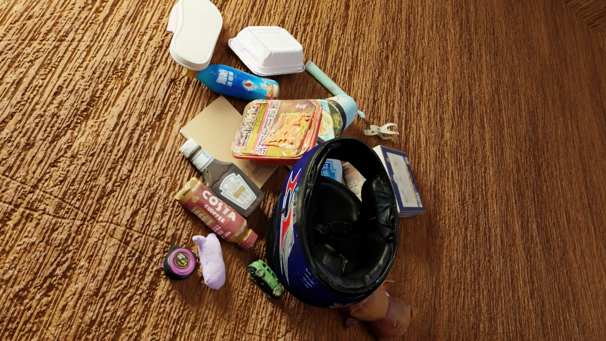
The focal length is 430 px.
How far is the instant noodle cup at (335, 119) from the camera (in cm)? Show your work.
Edge pixels: (335, 95), (335, 137)
True size ≈ 10.7 cm
Size in pixels = 137 − 95 = 42 px
Distance = focal length × true size ÷ size in pixels = 430 × 10.7 ÷ 42 = 109.5 cm
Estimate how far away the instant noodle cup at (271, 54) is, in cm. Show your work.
Edge pixels: (228, 45), (302, 45)
True size ≈ 17.9 cm
Size in pixels = 302 − 228 = 74 px
Distance = focal length × true size ÷ size in pixels = 430 × 17.9 ÷ 74 = 104.0 cm
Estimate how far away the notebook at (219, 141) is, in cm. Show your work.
Edge pixels: (199, 112), (267, 180)
True size ≈ 21.1 cm
Size in pixels = √((267 − 199)² + (180 − 112)²) = 96 px
Distance = focal length × true size ÷ size in pixels = 430 × 21.1 ÷ 96 = 94.5 cm
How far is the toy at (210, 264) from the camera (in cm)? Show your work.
Edge pixels: (202, 235), (217, 289)
True size ≈ 10.5 cm
Size in pixels = √((217 − 202)² + (289 − 235)²) = 56 px
Distance = focal length × true size ÷ size in pixels = 430 × 10.5 ÷ 56 = 80.6 cm
